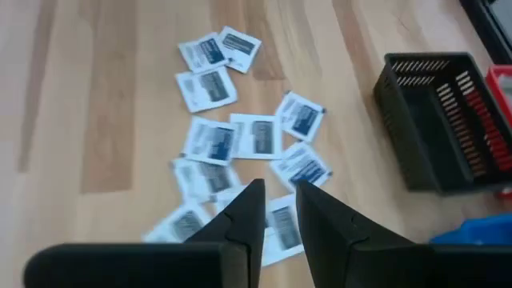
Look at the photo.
- Out of reach or not: with a 20 cm straight-line reach from the fingertips, is the blue bin at pixel 494,224 out of reach?
- yep
- What is the camera-frame offset (left/right, up/down, forward/back) of the blue bin at pixel 494,224 relative to the small white printed packet at pixel 241,44? (Unit: centimetres)
- right by 22.8 cm, down by 19.3 cm, back by 9.1 cm
